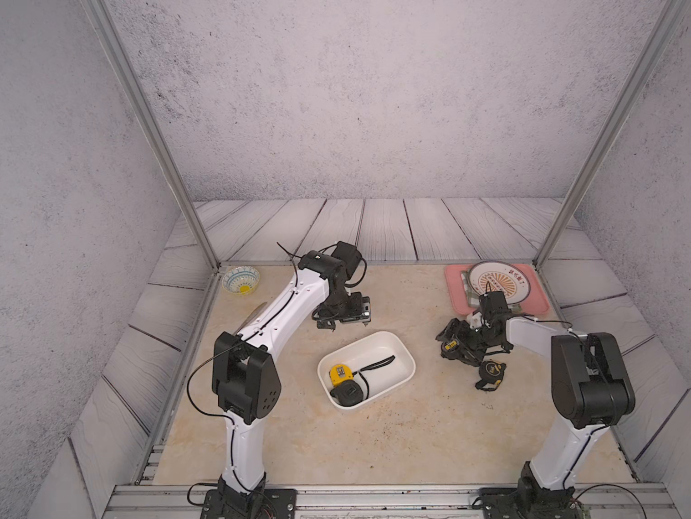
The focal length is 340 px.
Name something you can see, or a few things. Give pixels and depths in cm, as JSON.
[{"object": "large black tape measure", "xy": [350, 393], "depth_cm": 87.7}, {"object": "white plastic storage box", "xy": [381, 361], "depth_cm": 97.8}, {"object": "aluminium front rail", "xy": [656, 516], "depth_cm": 73.0}, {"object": "patterned ceramic bowl", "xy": [237, 280], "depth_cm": 116.3}]
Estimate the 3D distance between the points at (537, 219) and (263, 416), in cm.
104.8
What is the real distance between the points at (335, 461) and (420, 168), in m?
0.82
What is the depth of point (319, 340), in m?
1.04
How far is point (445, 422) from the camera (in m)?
0.87
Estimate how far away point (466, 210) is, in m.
1.12
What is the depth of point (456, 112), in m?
0.89
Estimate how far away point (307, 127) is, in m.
0.92
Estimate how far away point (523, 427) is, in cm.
86.5
